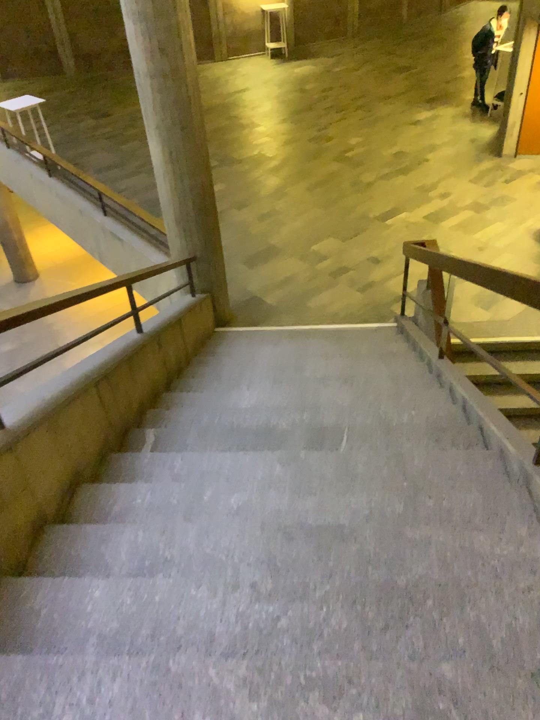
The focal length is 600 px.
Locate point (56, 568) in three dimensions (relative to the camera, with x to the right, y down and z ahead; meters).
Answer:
(-0.76, 0.77, 2.13)

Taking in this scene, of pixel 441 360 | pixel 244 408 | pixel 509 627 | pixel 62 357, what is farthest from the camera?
pixel 441 360

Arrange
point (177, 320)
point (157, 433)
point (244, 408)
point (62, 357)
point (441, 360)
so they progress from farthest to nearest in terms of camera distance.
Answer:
point (177, 320) → point (441, 360) → point (244, 408) → point (157, 433) → point (62, 357)

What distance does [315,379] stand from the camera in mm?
4328

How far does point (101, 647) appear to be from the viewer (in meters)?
1.69

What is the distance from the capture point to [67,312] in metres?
2.98

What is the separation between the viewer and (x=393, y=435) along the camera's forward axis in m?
3.19

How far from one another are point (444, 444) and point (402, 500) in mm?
659

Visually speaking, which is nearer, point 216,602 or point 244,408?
point 216,602

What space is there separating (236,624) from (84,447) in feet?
4.37

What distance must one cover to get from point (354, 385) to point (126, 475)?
1.87 m

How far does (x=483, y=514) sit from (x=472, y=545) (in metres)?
0.24

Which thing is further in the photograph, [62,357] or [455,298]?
[455,298]

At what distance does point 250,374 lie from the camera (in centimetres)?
454

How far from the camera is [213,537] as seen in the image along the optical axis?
7.44 ft

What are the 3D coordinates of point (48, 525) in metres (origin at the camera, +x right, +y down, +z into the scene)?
(-0.88, 0.69, 2.39)

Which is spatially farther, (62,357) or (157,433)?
(157,433)

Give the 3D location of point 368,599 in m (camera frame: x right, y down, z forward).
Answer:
(0.31, 0.77, 1.88)

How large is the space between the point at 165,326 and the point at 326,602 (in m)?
2.90

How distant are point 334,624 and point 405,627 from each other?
0.67 ft

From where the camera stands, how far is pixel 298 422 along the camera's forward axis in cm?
350

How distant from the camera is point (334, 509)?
2.43 metres

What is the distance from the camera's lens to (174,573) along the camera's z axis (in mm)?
2053
